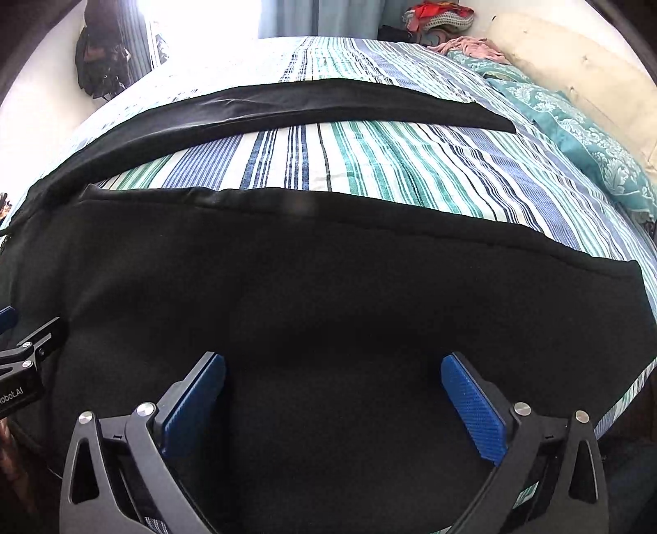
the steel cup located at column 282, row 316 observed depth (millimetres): Steel cup not found
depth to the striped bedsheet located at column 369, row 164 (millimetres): 179
